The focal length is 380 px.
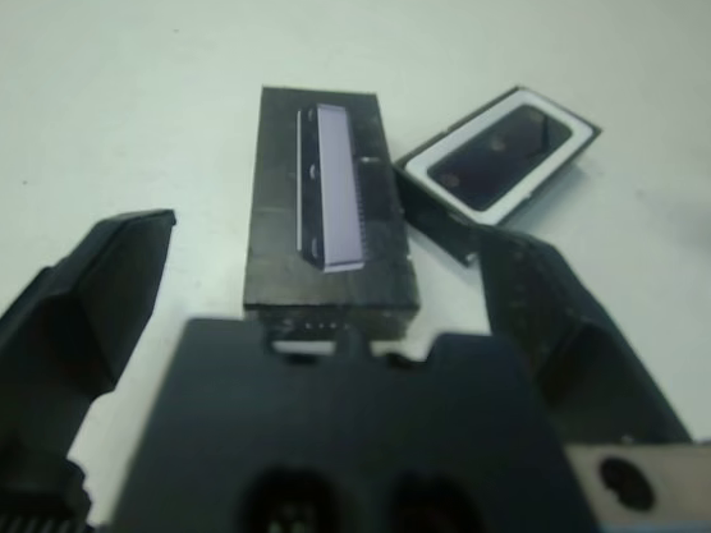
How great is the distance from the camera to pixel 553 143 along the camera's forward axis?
179mm

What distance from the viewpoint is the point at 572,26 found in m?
0.321

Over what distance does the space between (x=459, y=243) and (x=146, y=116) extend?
0.526 feet

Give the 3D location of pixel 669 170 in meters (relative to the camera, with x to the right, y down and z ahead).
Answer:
(0.174, -0.053, 0.221)

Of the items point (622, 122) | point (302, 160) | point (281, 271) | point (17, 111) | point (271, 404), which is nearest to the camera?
point (271, 404)

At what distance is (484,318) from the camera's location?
0.147 meters

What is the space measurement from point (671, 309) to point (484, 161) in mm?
97

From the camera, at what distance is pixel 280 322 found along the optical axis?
0.374 ft

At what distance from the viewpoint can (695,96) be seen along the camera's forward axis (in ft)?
0.917

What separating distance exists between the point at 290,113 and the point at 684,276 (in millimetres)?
185

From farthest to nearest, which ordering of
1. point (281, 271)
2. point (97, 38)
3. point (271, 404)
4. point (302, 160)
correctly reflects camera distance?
point (97, 38), point (302, 160), point (281, 271), point (271, 404)

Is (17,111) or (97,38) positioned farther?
(97,38)

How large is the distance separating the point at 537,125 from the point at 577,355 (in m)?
0.146

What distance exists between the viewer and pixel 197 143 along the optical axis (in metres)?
0.173

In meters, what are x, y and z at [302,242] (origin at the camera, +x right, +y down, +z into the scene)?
(-0.017, -0.008, 0.121)

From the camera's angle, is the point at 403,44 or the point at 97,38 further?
the point at 403,44

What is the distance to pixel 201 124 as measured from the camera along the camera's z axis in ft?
0.594

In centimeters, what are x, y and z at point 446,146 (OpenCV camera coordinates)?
(3.9, -5.2, 16.5)

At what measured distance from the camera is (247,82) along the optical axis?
0.676 ft

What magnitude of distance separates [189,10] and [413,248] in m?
0.228

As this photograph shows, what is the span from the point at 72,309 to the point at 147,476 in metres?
0.044

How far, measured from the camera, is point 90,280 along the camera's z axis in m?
0.070
